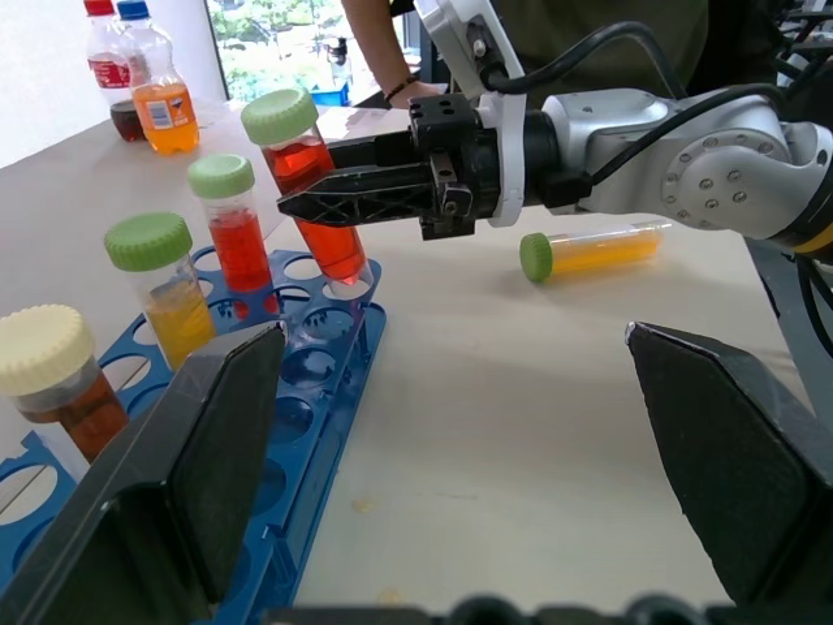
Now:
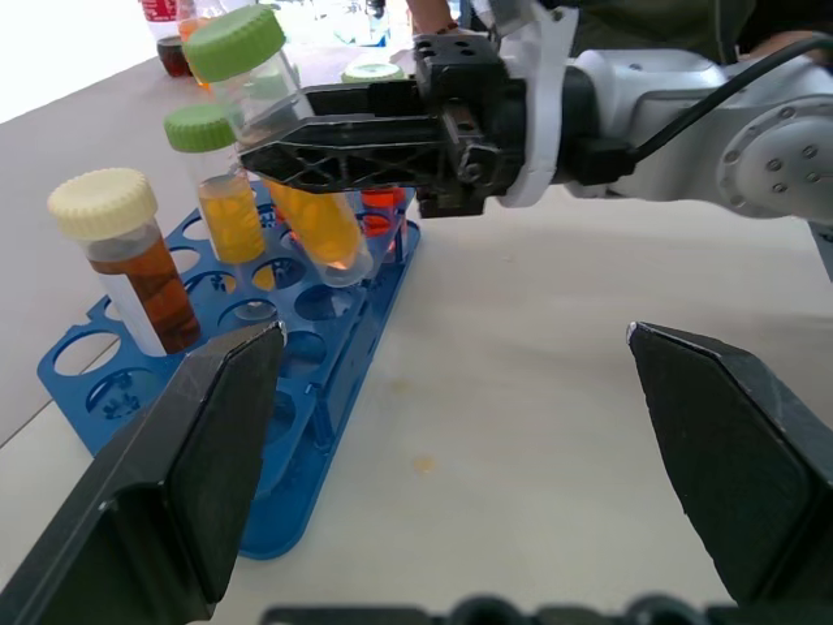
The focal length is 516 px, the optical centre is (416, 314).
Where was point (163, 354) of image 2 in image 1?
hidden
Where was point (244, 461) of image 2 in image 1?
on the gripper
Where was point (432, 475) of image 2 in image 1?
[392, 563]
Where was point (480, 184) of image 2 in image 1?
moved
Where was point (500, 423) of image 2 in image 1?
[457, 502]
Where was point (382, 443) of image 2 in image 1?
[340, 531]
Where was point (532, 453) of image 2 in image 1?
[490, 532]
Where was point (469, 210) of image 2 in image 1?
moved
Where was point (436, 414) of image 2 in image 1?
[394, 496]
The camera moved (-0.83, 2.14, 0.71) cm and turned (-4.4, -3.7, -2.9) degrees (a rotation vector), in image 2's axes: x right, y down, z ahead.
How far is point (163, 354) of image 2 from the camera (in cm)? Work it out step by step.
Same point in image 1: hidden, so can't triangulate
Depth ≈ 22.7 cm
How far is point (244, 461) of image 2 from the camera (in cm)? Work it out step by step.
Same point in image 1: it moves with the camera, so can't triangulate
Depth ≈ 8.0 cm
